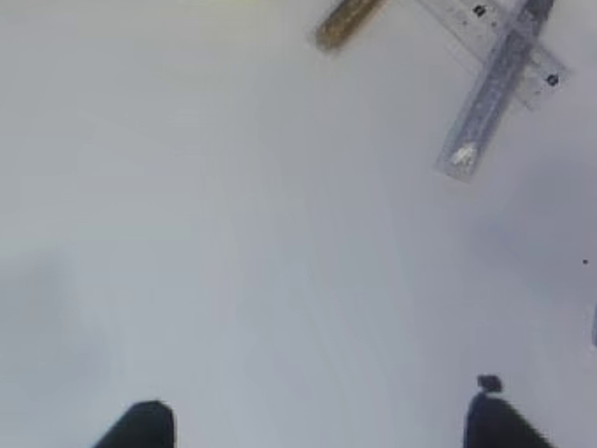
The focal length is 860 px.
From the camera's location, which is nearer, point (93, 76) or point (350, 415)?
point (350, 415)

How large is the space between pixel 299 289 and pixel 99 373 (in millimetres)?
96

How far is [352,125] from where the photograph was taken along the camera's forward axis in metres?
0.42

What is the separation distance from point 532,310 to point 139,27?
0.764ft

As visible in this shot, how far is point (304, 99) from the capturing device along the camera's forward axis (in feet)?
1.39

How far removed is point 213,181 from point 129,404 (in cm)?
10.9

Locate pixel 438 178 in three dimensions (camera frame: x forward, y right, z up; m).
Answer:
(0.418, 0.068, 0.022)

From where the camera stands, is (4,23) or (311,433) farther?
(4,23)

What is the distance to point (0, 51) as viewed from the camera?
1.360 ft

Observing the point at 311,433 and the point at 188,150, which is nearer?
the point at 311,433

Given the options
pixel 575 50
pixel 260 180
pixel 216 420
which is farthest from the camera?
pixel 575 50

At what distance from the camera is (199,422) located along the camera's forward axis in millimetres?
376

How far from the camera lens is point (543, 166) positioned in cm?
42.6

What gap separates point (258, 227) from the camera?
0.40m

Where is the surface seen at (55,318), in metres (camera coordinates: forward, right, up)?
(0.382, -0.107, -0.042)

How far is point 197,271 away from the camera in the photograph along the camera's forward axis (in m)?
0.39

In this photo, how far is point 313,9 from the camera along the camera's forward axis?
436 millimetres

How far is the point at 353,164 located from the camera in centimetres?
41.6

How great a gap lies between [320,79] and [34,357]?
0.19 metres

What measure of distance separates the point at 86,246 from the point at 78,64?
3.57 inches

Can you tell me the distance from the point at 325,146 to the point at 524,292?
11.7cm

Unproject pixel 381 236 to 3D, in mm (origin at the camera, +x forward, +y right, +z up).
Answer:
(407, 39, -6)

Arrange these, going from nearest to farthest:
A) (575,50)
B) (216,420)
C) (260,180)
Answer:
(216,420) < (260,180) < (575,50)
